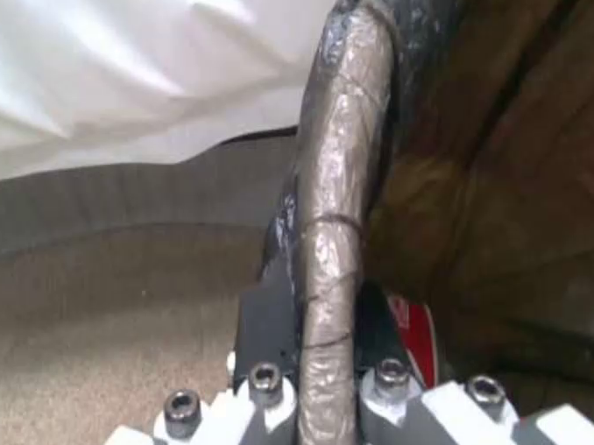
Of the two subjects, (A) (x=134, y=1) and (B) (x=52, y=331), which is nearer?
(A) (x=134, y=1)

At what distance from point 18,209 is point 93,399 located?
0.232 m

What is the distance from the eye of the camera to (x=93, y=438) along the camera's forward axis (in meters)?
0.479

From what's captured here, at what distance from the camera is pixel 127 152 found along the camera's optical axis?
1.305 feet

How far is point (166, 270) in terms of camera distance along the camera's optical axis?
59.9 cm

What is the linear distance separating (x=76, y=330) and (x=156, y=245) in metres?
0.139

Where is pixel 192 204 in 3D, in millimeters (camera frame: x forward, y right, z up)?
(601, -149, 19)

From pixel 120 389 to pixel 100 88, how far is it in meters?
0.311

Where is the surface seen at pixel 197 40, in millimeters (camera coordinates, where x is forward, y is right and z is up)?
(299, -70, 94)

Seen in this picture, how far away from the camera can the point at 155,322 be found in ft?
1.829

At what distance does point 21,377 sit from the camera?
19.94 inches

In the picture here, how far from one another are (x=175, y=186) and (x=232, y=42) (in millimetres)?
302

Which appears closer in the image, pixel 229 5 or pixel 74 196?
pixel 229 5

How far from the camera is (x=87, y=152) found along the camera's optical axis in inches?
15.35

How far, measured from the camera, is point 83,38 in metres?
0.278

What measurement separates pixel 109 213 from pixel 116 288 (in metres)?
0.085

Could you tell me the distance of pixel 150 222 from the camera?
2.040 feet

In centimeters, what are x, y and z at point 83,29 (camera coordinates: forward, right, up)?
(27.5, -13.9, 9.4)

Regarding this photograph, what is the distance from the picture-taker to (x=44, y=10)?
266 mm

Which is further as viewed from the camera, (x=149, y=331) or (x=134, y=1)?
(x=149, y=331)

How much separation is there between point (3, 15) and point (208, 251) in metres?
0.382
